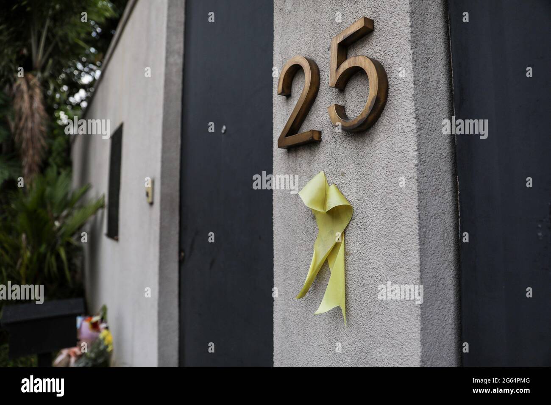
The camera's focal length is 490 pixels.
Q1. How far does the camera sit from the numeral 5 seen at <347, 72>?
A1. I'd say 871 mm.

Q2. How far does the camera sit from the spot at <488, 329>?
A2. I'd say 780 mm.

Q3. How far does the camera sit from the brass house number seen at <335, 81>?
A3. I'd say 889 mm.

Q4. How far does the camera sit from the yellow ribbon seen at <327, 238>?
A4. I'd say 918 mm.

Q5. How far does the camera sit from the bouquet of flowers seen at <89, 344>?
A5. I'd say 2388 mm.

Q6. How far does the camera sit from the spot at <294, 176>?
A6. I'd say 1023 mm.

